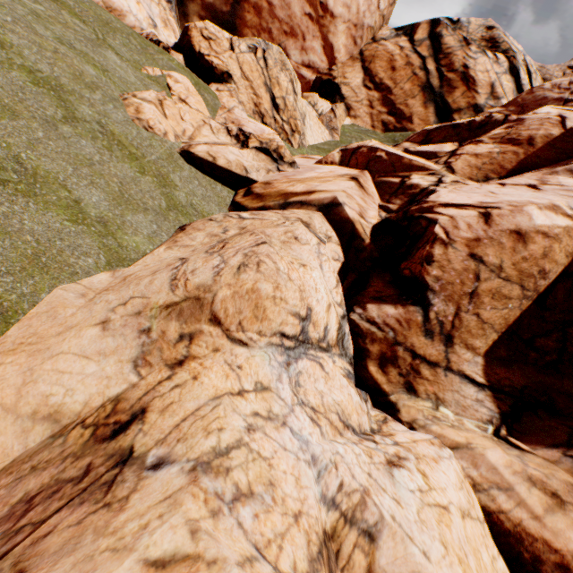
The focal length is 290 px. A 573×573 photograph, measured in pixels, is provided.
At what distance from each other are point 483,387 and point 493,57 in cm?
3695

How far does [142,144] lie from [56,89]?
100 inches

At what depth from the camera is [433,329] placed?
7.10 m

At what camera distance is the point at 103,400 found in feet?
15.5

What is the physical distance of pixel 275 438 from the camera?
13.3ft

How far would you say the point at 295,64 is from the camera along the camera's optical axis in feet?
91.1

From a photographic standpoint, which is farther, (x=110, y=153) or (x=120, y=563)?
(x=110, y=153)

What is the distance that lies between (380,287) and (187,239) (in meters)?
5.62

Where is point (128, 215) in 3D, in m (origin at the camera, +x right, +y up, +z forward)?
(-4.46, 2.01, 8.08)

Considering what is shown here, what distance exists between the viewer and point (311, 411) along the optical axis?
16.2 feet

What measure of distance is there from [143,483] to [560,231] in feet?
34.4

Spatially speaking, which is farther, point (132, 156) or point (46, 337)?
point (132, 156)

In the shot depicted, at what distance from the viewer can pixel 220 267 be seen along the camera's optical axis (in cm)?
609

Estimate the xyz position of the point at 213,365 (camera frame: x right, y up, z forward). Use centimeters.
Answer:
(-130, -141, 509)

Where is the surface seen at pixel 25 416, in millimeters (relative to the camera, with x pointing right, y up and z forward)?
(-4042, -2018, 4438)

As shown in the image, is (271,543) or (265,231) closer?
(271,543)

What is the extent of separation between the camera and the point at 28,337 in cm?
525

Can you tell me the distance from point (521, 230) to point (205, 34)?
1918cm

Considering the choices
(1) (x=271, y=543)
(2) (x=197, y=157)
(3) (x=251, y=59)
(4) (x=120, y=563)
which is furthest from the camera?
(3) (x=251, y=59)

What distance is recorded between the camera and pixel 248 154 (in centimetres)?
1279

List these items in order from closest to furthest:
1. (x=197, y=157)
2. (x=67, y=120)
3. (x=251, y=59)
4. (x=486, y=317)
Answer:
(x=486, y=317) → (x=67, y=120) → (x=197, y=157) → (x=251, y=59)

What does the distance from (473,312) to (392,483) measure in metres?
4.80

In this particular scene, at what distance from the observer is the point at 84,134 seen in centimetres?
844
